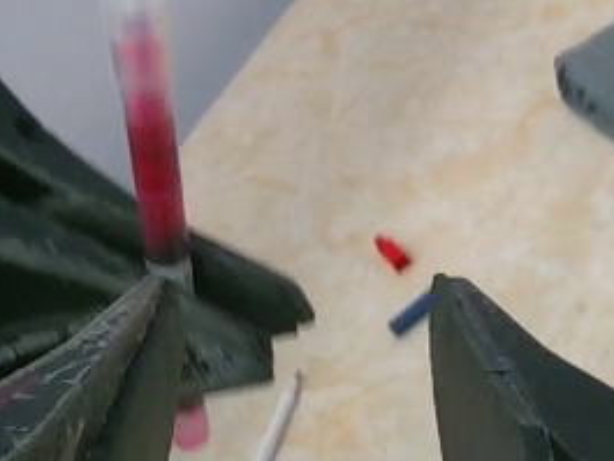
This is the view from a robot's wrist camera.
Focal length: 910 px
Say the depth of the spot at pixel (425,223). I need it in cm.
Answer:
64.4 centimeters
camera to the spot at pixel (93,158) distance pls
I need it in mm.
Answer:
911 millimeters
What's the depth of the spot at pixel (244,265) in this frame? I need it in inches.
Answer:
8.1 inches
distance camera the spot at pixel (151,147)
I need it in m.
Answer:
0.180 meters
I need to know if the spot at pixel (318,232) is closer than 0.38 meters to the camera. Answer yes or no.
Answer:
no
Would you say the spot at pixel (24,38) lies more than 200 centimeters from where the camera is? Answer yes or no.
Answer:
no
